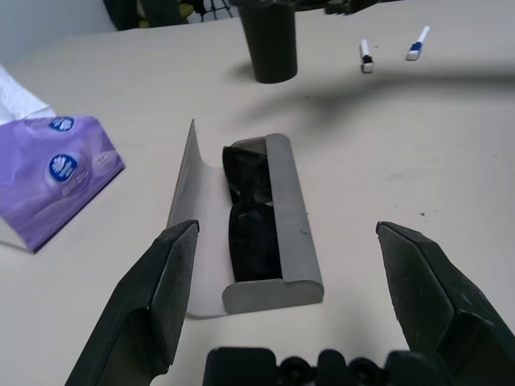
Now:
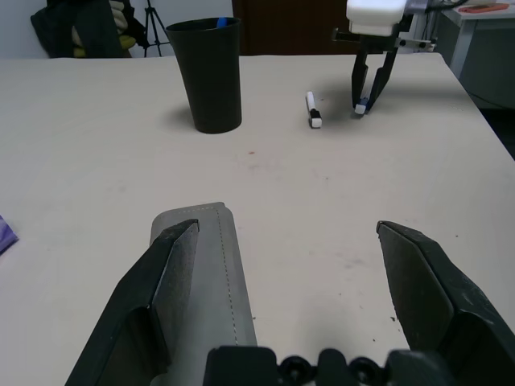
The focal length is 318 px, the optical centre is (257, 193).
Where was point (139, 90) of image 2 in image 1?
[203, 51]
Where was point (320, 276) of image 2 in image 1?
[363, 188]
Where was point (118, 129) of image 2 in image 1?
[189, 86]
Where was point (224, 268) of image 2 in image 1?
[284, 177]
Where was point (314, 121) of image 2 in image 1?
[366, 66]
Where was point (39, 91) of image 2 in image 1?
[119, 59]
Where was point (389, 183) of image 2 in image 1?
[435, 116]
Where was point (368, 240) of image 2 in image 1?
[408, 161]
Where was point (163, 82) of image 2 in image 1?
[224, 42]
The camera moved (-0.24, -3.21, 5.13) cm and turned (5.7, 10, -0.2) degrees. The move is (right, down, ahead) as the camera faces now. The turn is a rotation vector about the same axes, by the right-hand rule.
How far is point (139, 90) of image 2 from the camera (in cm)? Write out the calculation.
Same point in image 1: (203, 51)
Lens distortion: small
Without the rotation = (203, 51) rotated by (-5.7, -10, 0.2) degrees = (147, 82)
Shift in x = 147 − 139 = 8 px, too small to triangulate
Depth by eye ≈ 55.5 cm
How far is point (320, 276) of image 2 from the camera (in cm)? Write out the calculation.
Same point in image 1: (363, 188)
Lens distortion: small
Without the rotation = (363, 188) rotated by (-5.7, -10, 0.2) degrees = (304, 220)
Shift in y = 220 − 276 = -56 px
Pixels from centre = 220 − 193 = 27 px
Depth = (focal length × move down − pixels from centre × move ahead) ÷ shift = (318 × (-3.21) − 27 × 5.13) ÷ (-56) = (-1020.78 − 138.51) ÷ (-56) = -1159.29 ÷ (-56) = 20.7 cm
